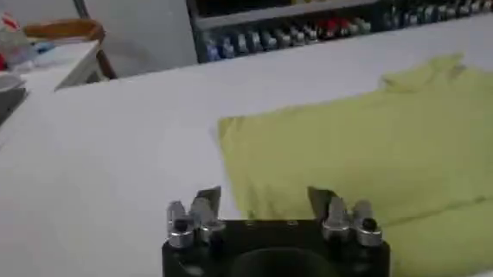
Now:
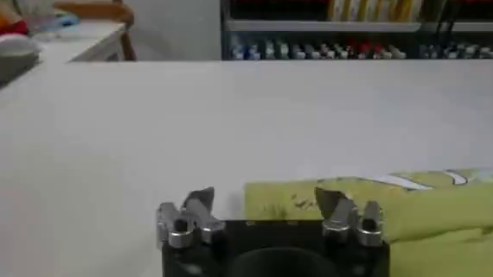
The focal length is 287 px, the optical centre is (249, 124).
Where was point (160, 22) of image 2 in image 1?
[130, 29]
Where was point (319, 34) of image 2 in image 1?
[287, 18]
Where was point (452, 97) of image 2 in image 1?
[403, 65]
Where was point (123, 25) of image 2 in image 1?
[96, 43]
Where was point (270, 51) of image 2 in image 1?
[242, 42]
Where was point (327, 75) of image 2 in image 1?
[294, 62]
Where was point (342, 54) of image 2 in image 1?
[312, 34]
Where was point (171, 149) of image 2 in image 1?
[167, 154]
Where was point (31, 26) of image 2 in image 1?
[9, 58]
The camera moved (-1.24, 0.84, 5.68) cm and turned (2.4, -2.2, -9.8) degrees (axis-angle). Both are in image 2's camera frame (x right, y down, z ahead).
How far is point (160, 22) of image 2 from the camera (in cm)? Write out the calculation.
Same point in image 1: (130, 29)
Lens distortion: small
With the camera's turn undone = (130, 29) rotated by (-2.4, 2.2, 9.8) degrees = (161, 26)
Shift in y = 26 − 22 = 4 px, too small to triangulate
Depth by eye ≈ 177.1 cm
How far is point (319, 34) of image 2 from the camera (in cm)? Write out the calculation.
Same point in image 1: (287, 18)
Lens distortion: small
With the camera's turn undone = (287, 18) rotated by (-2.4, 2.2, 9.8) degrees = (314, 40)
Shift in y = 40 − 34 = 6 px, too small to triangulate
Depth by eye ≈ 151.7 cm
